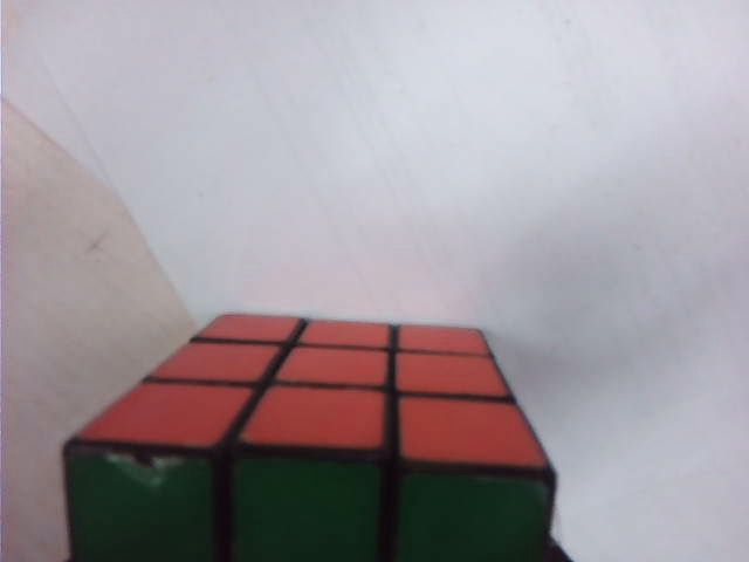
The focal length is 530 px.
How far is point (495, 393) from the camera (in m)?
0.08
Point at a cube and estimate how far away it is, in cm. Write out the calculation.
Pixel: (142, 465)
Edge pixels: (66, 472), (220, 472)
Span in the image = 220 - 66 = 154 px
Actual span: about 1.9 cm
Distance = focal length * actual span / span in the image = 530 * 1.9 / 154 = 6.5 cm
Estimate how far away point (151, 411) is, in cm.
7.3
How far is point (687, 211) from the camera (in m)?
0.11
